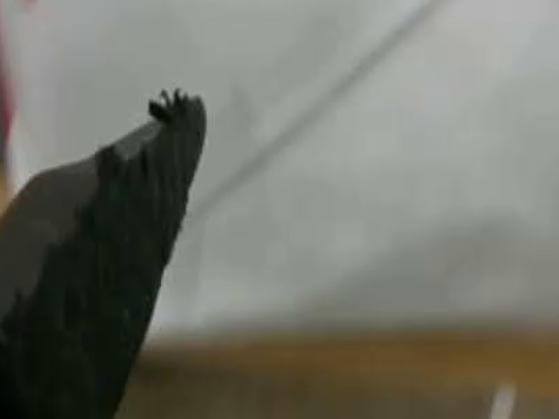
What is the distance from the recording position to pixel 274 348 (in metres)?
0.20

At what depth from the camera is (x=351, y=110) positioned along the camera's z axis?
15.7cm

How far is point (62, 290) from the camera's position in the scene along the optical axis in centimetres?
9.3

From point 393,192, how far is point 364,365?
54 mm

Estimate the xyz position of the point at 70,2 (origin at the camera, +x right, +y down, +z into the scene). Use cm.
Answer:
(-4.5, -3.5, 15.8)

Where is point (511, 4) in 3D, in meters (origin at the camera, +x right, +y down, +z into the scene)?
(0.053, -0.035, 0.146)

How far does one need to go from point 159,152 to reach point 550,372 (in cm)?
13.8

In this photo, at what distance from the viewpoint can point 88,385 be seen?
0.323 ft

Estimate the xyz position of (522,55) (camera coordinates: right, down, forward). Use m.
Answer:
(0.057, -0.027, 0.150)

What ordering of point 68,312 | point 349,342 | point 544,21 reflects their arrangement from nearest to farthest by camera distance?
point 68,312
point 544,21
point 349,342

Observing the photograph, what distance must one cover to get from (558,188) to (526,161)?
11 millimetres

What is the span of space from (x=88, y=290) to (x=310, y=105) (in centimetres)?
7.2

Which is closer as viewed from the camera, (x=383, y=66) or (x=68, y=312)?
(x=68, y=312)

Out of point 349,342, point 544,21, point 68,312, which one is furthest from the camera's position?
point 349,342

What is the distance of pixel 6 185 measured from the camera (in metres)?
0.24

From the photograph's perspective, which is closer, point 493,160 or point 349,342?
point 493,160

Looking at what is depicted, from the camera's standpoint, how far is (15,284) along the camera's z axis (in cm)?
8.9

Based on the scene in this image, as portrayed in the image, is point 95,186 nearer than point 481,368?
Yes

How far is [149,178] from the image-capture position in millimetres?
114

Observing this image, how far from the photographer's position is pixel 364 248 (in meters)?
0.17

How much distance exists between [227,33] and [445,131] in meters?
0.05

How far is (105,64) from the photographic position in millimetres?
162
